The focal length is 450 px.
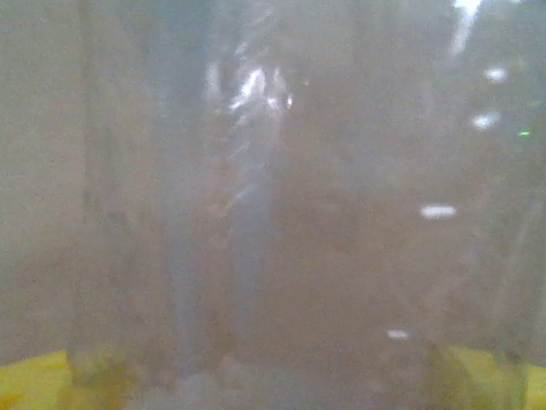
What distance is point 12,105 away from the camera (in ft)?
0.44

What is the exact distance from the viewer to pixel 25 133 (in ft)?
0.44

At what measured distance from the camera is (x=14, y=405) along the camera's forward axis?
0.07 m

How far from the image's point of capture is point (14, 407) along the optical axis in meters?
0.07
